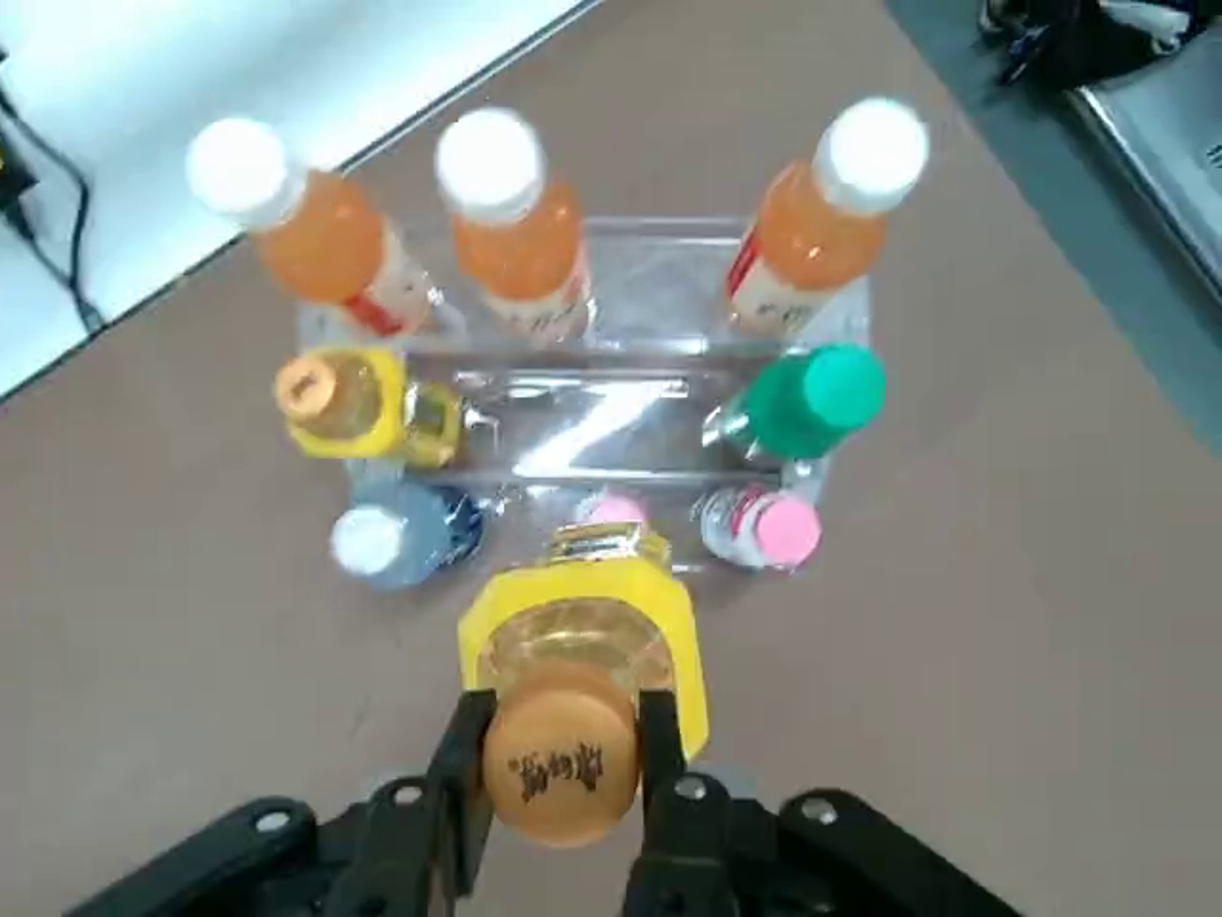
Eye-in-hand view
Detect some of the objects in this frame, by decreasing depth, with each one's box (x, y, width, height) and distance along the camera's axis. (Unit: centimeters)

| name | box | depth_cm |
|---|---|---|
| black cable | [0, 90, 107, 246] | 66.7 |
| pink cap bottle | [575, 491, 72, 32] | 48.8 |
| blue bottle | [330, 480, 153, 110] | 43.7 |
| green cap bottle | [733, 344, 153, 116] | 37.2 |
| orange juice bottle | [187, 118, 252, 218] | 33.8 |
| orange juice bottle | [727, 97, 203, 237] | 32.7 |
| orange juice bottle | [435, 107, 157, 235] | 30.8 |

